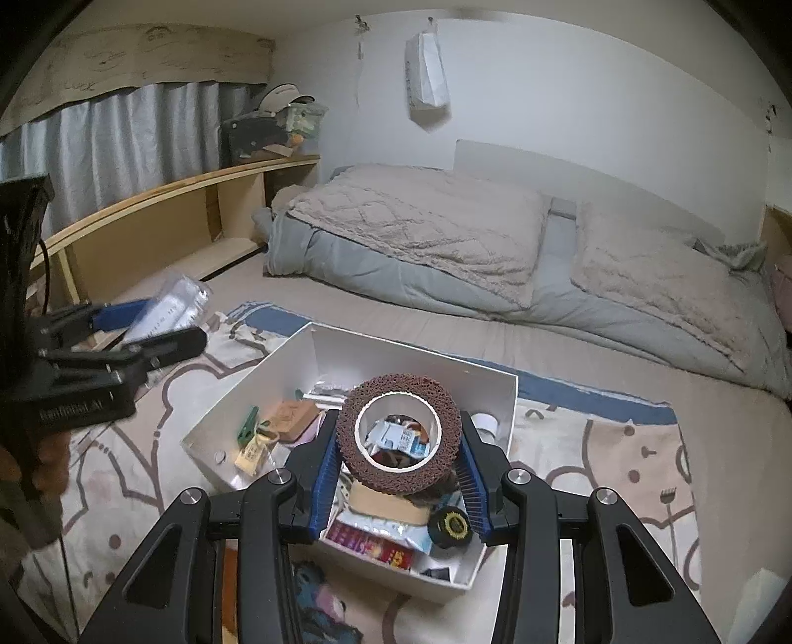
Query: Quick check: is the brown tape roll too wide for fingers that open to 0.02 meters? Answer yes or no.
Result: yes
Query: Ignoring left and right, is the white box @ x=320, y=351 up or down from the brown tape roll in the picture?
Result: up
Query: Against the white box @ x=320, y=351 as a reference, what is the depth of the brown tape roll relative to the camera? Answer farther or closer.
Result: closer
